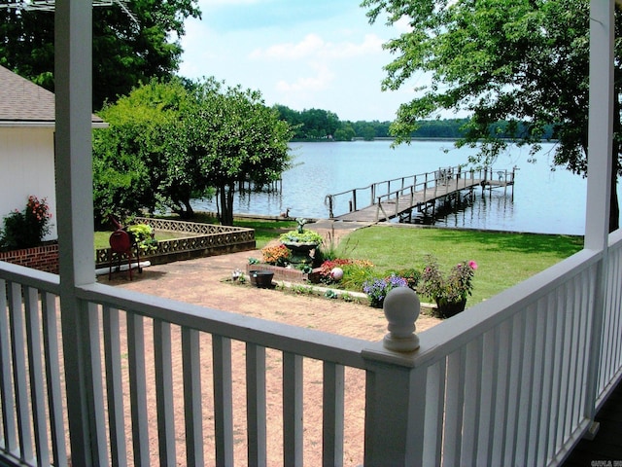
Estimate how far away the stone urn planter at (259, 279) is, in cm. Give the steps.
Opposite edges: (249, 276), (273, 276)
Actual size ≈ 36.7 cm
Size in pixels = 273 - 249 = 24 px
Focal length ≈ 600 px
Depth = focal length · actual size / size in pixels = 600 · 36.7 / 24 = 917.5 cm
